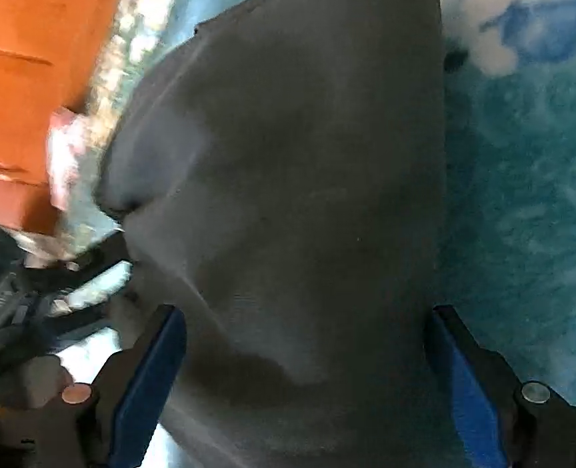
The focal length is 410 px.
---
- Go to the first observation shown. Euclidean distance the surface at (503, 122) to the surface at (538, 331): 7 cm
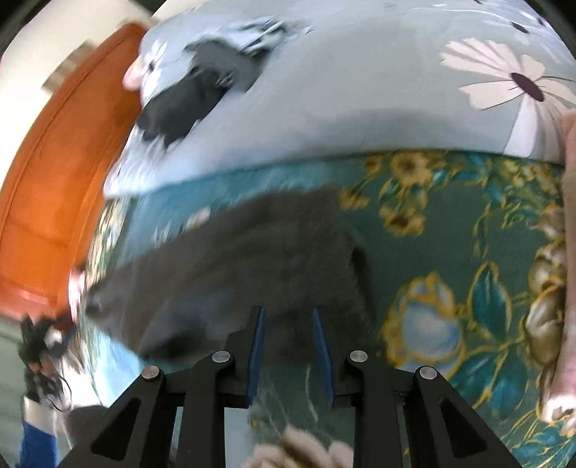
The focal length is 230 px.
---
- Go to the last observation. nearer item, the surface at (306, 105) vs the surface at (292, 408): The surface at (292, 408)
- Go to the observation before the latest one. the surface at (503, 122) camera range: 12 cm
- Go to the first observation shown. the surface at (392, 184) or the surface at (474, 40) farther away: The surface at (474, 40)
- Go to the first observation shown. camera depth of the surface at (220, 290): 12 cm
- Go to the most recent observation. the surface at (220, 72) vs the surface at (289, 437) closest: The surface at (289, 437)
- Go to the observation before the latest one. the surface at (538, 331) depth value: 10 cm
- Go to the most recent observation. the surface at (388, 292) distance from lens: 17 cm
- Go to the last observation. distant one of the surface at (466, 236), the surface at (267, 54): The surface at (267, 54)
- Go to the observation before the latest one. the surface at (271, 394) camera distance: 11 cm
